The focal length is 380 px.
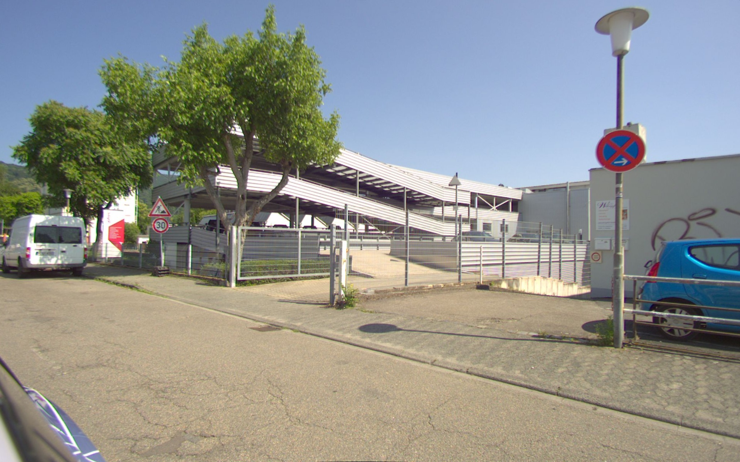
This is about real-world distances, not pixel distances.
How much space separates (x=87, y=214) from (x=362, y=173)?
2204 centimetres

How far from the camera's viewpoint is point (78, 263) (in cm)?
1515

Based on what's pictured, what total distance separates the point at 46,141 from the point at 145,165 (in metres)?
6.76

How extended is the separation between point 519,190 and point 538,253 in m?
44.6

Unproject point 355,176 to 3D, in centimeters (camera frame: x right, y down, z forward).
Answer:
(-61, -376, 2778)

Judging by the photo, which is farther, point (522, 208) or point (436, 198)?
point (522, 208)

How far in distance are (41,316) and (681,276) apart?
36.1ft

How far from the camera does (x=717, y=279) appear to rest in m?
5.22

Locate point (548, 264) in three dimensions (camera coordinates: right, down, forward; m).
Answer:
(7.46, 1.37, 15.56)

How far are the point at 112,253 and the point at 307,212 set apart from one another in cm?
1259

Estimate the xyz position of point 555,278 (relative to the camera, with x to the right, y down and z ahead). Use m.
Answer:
(7.96, 1.97, 15.95)

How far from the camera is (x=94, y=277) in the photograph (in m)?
15.1

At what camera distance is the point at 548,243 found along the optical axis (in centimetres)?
1551

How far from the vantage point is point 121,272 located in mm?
17431

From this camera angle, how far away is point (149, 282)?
13.3m

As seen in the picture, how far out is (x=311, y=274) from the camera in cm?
1421

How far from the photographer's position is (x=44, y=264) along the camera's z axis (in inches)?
566

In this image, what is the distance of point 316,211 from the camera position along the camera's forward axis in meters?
27.9

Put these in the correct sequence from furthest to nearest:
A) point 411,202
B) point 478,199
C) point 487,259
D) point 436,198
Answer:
point 478,199 > point 411,202 > point 436,198 > point 487,259

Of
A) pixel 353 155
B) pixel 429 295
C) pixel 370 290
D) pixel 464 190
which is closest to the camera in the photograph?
pixel 429 295

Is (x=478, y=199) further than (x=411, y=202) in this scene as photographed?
Yes

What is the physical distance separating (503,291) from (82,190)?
1172 inches
